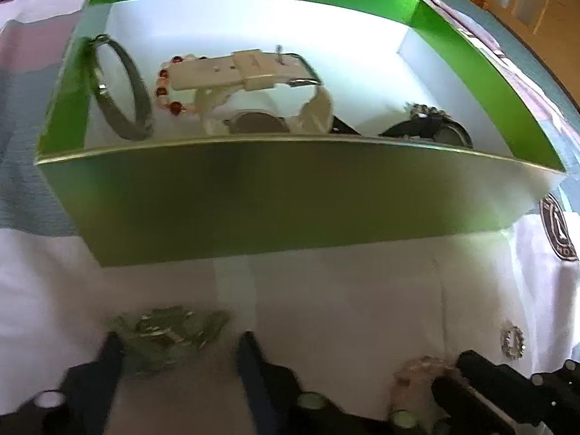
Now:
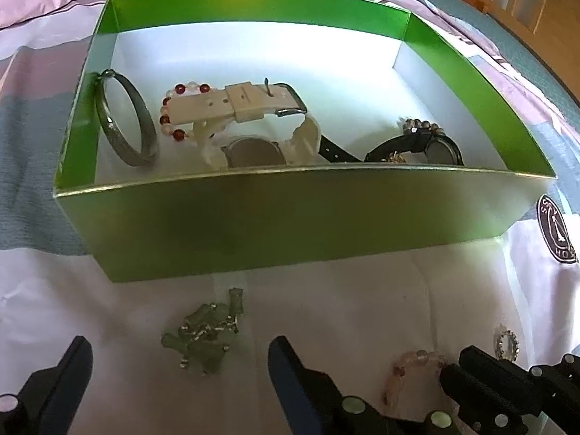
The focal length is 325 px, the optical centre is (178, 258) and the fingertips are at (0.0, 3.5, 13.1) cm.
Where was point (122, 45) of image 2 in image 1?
[117, 15]
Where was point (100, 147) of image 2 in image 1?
[90, 116]
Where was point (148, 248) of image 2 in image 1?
[140, 227]
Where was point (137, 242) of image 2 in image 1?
[131, 220]
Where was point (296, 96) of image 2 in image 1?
[308, 68]
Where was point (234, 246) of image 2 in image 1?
[234, 227]
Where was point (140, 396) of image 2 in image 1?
[132, 397]
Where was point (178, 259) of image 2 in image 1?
[172, 240]
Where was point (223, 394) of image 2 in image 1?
[224, 396]
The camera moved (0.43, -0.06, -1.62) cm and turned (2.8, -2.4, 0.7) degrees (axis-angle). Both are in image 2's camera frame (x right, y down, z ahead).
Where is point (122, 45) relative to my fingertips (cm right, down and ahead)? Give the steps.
In image 1: (117, 15)
Lens distortion: too large to triangulate
Estimated depth ≈ 21.7 cm
Right of the camera ≈ -4.5 cm
Down from the camera ≈ -17.1 cm
From the fingertips = (right, down, depth) - fingertips = (-4.5, -17.1, 21.7) - (0.0, 3.5, 13.1) = (-4.5, -20.6, 8.6) cm
Would the fingertips close on that exact spot? no
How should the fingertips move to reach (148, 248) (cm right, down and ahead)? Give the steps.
In image 1: (140, 227)
Lens distortion: small
With the camera's turn undone = (140, 227) rotated by (-2.8, 2.4, -0.7) degrees = (154, 243)
Shift in x = 154 - 148 = 6 px, too small to triangulate
Estimated depth ≈ 12.6 cm
Right of the camera = (x - centre x) * depth / focal length = (148 - 178) * 12.6 / 325 = -1.2 cm
Down from the camera = (y - centre y) * depth / focal length = (248 - 258) * 12.6 / 325 = -0.4 cm
From the fingertips = (right, down, depth) - fingertips = (-1.2, -0.4, 12.6) - (0.0, 3.5, 13.1) = (-1.2, -3.9, -0.5) cm
Would the fingertips close on that exact spot? no
